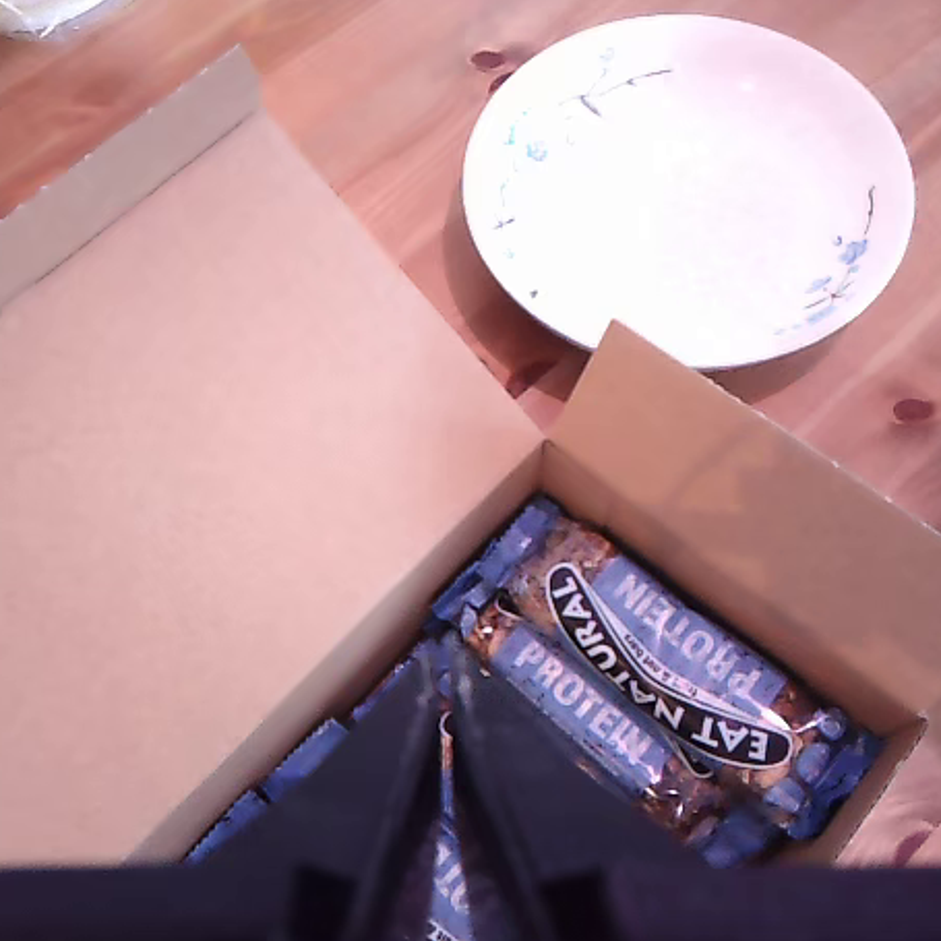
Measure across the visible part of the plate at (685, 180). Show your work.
Real size: about 19.3 cm
Edge pixels: (469, 150), (910, 229)
Size in pixels = sqrt((910 - 469)^2 + (229 - 150)^2) = 448 px
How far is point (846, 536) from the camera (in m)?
0.260
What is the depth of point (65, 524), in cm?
26.6
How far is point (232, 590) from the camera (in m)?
0.278
